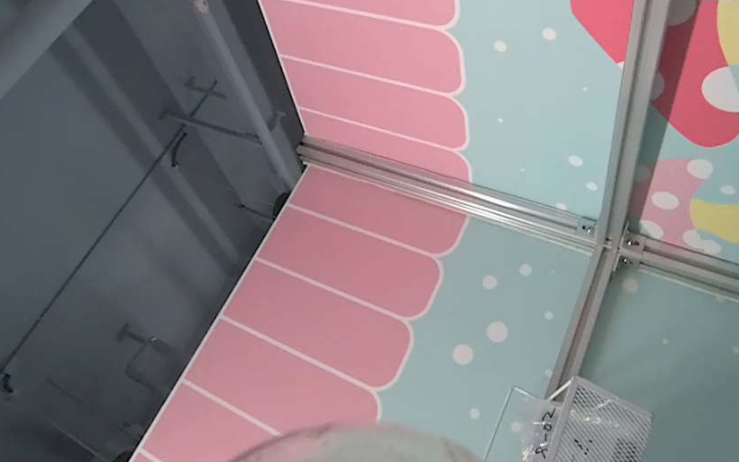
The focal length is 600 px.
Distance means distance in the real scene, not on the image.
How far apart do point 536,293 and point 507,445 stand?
21.4 cm

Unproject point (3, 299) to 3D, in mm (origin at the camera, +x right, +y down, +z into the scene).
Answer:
(-1655, 285, 2726)

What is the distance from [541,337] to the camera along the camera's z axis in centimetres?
81.8

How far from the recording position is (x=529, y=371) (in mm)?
800

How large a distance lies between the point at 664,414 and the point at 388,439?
768 mm

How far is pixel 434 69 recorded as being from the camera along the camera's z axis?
77.9 cm

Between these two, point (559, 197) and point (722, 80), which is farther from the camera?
point (559, 197)

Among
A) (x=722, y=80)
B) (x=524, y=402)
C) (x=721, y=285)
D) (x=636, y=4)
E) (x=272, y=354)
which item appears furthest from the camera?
(x=272, y=354)

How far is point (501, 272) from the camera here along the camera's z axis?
88.1 cm

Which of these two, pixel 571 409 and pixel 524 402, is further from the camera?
pixel 524 402

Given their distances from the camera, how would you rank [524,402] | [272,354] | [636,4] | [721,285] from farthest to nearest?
[272,354] > [721,285] > [524,402] > [636,4]

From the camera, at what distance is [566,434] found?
624 millimetres

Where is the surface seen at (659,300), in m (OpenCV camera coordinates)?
(0.391, 0.086, 0.812)

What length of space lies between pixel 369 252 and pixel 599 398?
0.43 meters

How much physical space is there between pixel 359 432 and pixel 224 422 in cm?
83.8

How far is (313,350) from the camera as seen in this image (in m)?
0.89

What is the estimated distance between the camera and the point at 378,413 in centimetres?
82.1

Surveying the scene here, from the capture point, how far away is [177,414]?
892 mm

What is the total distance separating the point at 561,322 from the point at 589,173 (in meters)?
0.19

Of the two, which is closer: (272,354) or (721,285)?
(721,285)

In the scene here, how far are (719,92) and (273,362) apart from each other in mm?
655

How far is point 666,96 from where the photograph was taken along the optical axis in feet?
2.08

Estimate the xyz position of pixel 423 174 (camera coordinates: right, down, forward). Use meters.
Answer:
(0.087, -0.088, 0.975)
